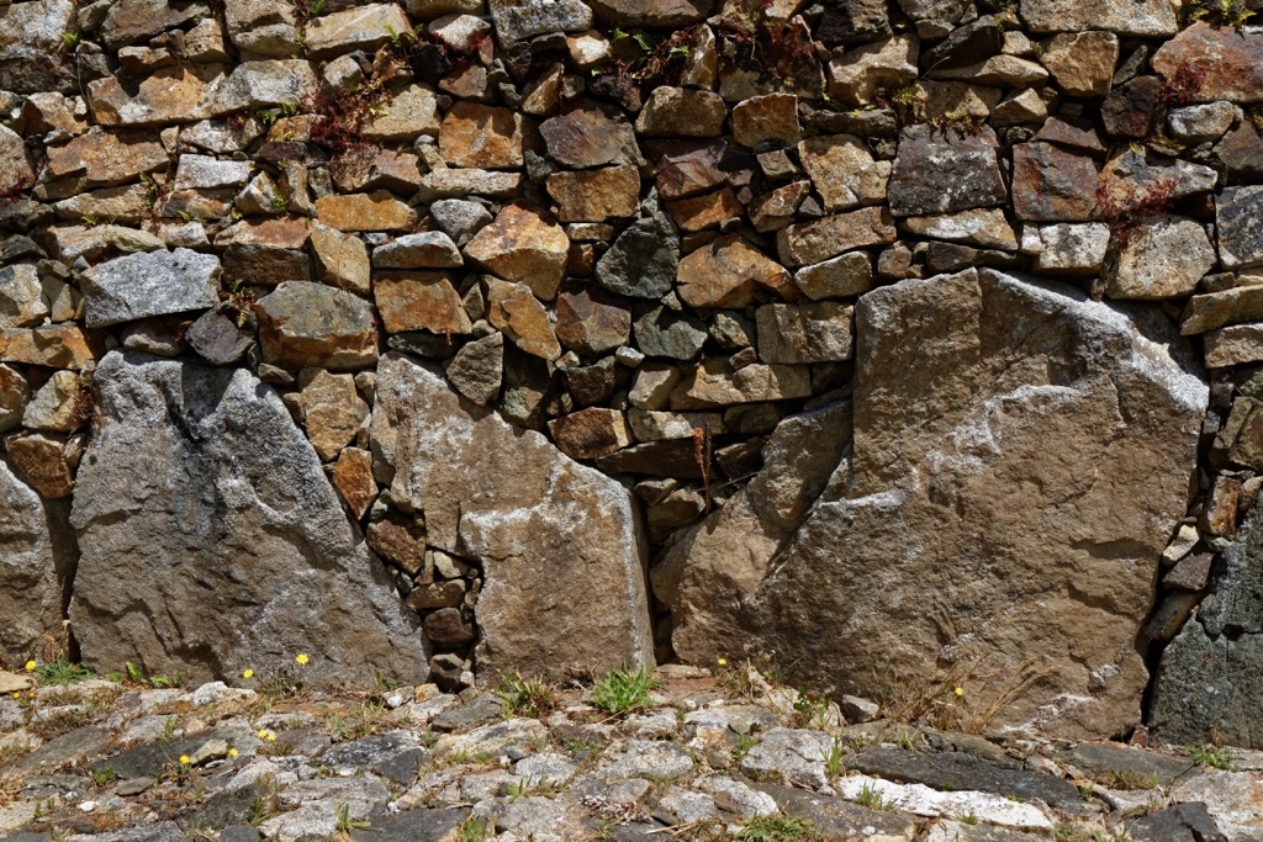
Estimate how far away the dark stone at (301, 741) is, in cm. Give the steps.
Endpoints: (272, 745), (331, 741)
Real span ≈ 20.1 cm
Span in the image = √((331 - 272)² + (745 - 741)²) = 59 px
Focal length ≈ 1050 px
Distance = focal length × real span / span in the image = 1050 × 20.1 / 59 = 357.7 cm
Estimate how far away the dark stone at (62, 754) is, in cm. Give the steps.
Endpoints: (0, 771), (111, 733)
Real span ≈ 40.8 cm
Span in the image = √((111 - 0)² + (771 - 733)²) = 117 px
Distance = focal length × real span / span in the image = 1050 × 40.8 / 117 = 366.2 cm
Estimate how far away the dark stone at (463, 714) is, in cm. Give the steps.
Endpoints: (432, 729), (499, 700)
Real span ≈ 26.1 cm
Span in the image = √((499 - 432)² + (729 - 700)²) = 73 px
Distance = focal length × real span / span in the image = 1050 × 26.1 / 73 = 375.4 cm
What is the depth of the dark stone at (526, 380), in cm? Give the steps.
Endpoints: (529, 355), (522, 427)
Real span ≈ 27.2 cm
Span in the image = √((529 - 522)² + (427 - 355)²) = 72 px
Distance = focal length × real span / span in the image = 1050 × 27.2 / 72 = 396.7 cm
